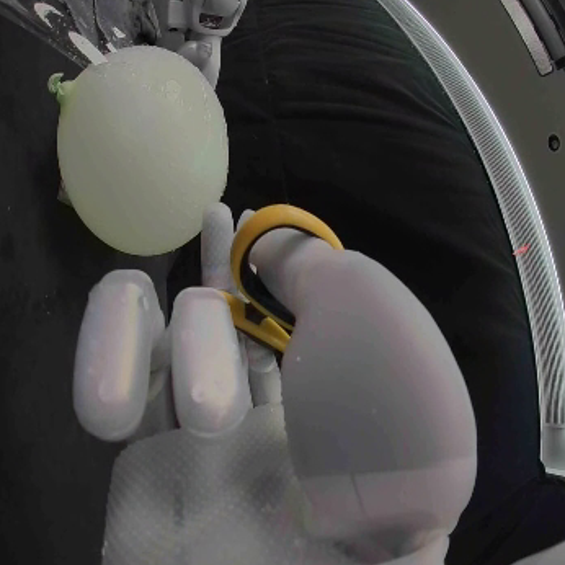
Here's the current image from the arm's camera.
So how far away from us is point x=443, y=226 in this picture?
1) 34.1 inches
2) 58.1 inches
1) 34.1 inches
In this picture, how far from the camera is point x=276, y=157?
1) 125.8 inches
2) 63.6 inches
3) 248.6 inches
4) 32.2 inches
4) 32.2 inches
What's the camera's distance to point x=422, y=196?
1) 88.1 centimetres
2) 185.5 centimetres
1) 88.1 centimetres
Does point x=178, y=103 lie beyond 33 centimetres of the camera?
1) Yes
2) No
2) No
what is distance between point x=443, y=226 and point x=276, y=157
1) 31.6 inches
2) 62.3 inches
1) 31.6 inches
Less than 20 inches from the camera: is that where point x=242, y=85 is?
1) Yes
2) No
2) No
